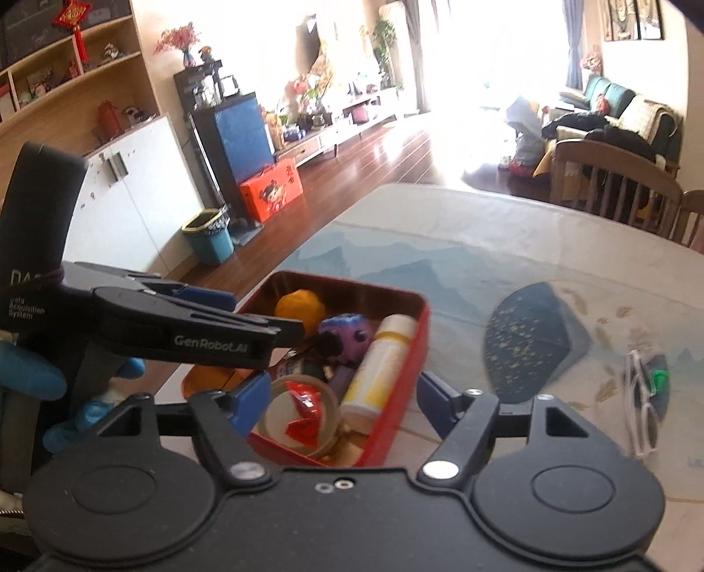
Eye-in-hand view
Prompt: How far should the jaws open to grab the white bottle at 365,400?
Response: Around 0.032 metres

